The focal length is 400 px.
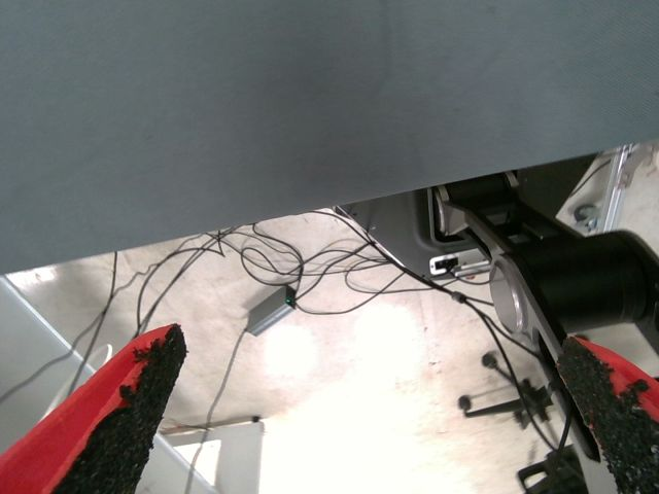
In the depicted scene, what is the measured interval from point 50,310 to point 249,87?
1.60m

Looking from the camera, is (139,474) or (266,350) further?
(266,350)

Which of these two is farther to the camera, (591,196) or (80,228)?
(591,196)

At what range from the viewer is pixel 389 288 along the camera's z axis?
1456 mm

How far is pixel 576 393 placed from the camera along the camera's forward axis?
0.09 metres

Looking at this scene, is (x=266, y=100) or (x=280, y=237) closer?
(x=266, y=100)

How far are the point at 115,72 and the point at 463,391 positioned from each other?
2.01 m

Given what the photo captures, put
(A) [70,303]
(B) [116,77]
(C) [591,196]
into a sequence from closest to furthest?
(B) [116,77]
(C) [591,196]
(A) [70,303]

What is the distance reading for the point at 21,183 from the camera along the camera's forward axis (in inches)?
8.17

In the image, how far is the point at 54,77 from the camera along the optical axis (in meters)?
0.18

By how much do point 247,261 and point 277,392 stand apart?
0.76 m

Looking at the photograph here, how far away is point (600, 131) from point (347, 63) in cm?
14.5

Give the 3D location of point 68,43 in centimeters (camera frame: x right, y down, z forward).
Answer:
(-11.6, -9.0, 17.1)

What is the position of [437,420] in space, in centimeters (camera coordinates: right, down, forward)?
(51.7, 87.1, 205.0)

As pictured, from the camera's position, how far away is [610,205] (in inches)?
47.79

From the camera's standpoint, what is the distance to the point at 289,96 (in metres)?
0.19

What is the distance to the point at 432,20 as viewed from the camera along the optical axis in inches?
6.96

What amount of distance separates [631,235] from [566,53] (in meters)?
0.43

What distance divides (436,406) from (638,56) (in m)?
2.00

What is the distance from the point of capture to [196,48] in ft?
0.58

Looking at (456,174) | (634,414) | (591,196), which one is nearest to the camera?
(634,414)

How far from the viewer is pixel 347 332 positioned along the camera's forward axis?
62.68 inches

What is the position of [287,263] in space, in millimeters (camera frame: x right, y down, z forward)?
(-166, 44, 1369)
